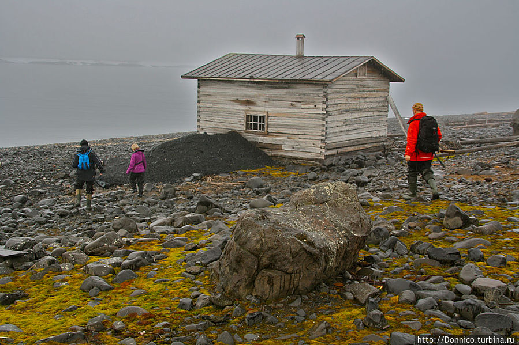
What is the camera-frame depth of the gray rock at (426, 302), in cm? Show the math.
Edges: (414, 306), (436, 301)
Physical size across the view ~ 25.6 cm
Size in the image = sqrt((436 - 414)**2 + (306 - 301)**2) = 23 px
Focal length ~ 450 px
Depth = focal length * physical size / size in the image = 450 * 25.6 / 23 = 500.9 cm
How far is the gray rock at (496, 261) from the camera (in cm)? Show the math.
Edges: (485, 260), (506, 260)
Physical size across the view ~ 27.6 cm
Size in the image = 506 - 485 = 21 px
Depth = focal length * physical size / size in the image = 450 * 27.6 / 21 = 591.4 cm
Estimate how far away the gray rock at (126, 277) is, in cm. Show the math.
Edges: (112, 282), (136, 274)
Physical size across the view ~ 36.5 cm
Size in the image = sqrt((136 - 112)**2 + (282 - 274)**2) = 25 px
Depth = focal length * physical size / size in the image = 450 * 36.5 / 25 = 657.0 cm
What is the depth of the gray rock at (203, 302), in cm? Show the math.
Edges: (195, 302), (211, 302)
Physical size across the view ~ 19.1 cm
Size in the image = 211 - 195 = 16 px
Depth = focal length * physical size / size in the image = 450 * 19.1 / 16 = 537.2 cm
